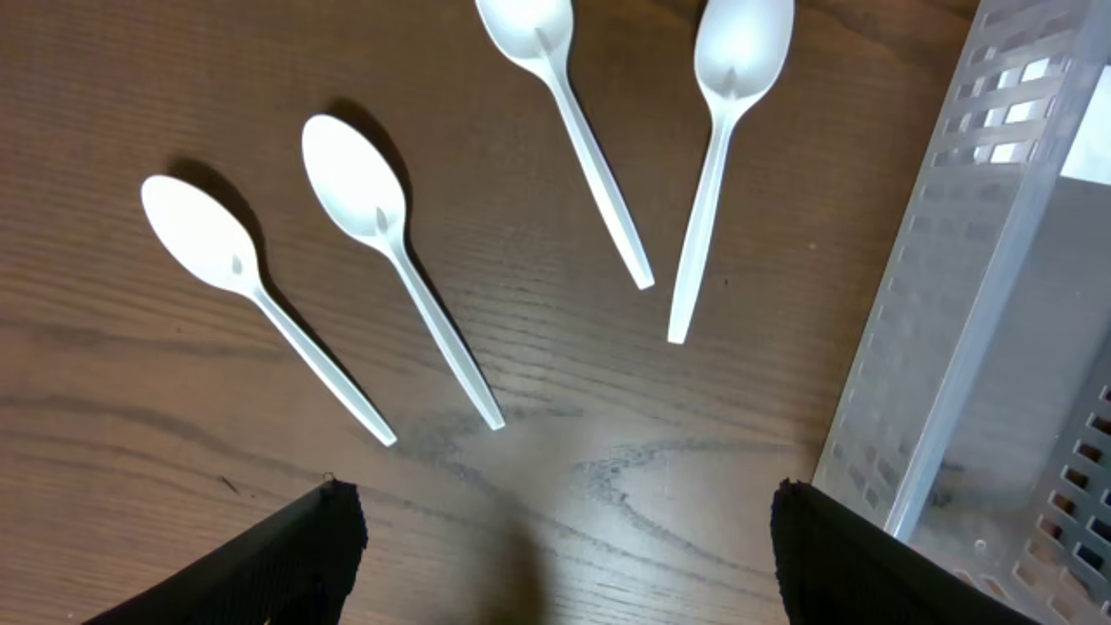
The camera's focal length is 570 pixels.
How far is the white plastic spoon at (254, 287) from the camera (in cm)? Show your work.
Actual span ≈ 14.7 cm
Edge pixels: (146, 179), (371, 404)
Span in pixels = √((371 - 146)² + (404 - 179)²) = 318 px
Depth = focal length · actual span / span in pixels = 570 · 14.7 / 318 = 26.3 cm
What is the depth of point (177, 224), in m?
0.26
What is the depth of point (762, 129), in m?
0.25
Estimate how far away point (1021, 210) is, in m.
0.17
